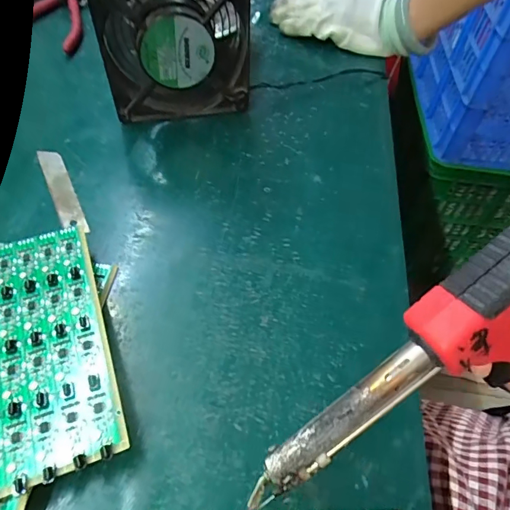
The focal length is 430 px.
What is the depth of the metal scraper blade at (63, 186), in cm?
33.9
